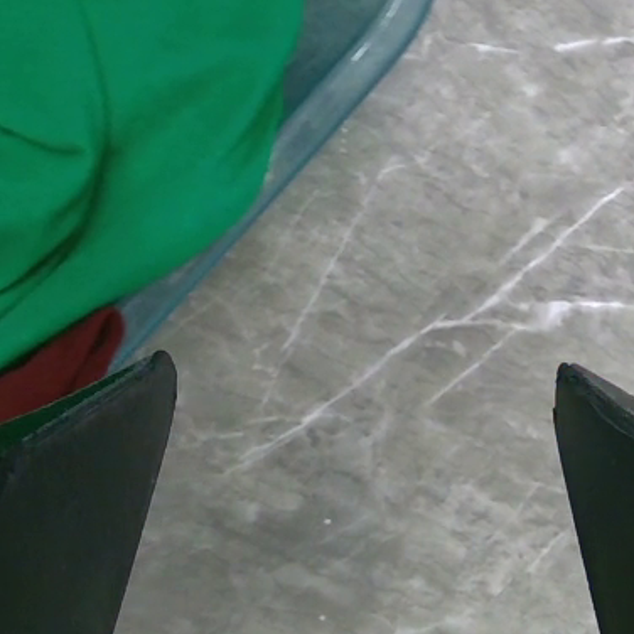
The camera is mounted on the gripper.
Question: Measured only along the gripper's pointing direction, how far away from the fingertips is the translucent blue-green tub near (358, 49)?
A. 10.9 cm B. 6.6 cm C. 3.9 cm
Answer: A

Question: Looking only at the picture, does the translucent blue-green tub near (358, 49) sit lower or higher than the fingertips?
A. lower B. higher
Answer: B

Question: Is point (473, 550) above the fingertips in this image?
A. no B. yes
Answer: A

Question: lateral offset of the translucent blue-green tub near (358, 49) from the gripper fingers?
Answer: left by 0.5 cm

